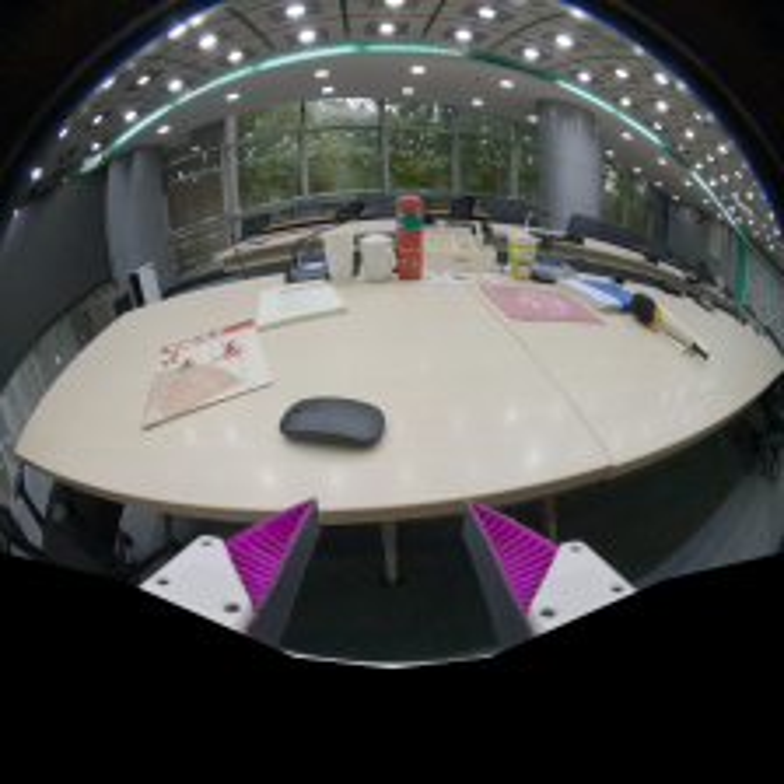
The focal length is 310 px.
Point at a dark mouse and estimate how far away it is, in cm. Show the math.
Location: (334, 421)
Edges: (281, 421), (383, 421)
Span in pixels = 383 - 281 = 102 px
Real span ≈ 10.7 cm
Distance = focal length · real span / span in pixels = 310 · 10.7 / 102 = 32.5 cm
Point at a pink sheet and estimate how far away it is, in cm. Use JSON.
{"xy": [544, 302], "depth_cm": 63.6}
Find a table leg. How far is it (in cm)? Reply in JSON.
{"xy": [386, 544], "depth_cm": 82.4}
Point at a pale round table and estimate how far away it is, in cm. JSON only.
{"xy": [456, 386], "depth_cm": 37.7}
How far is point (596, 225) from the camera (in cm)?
287.1
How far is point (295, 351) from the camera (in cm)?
46.6
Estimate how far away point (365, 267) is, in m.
0.738
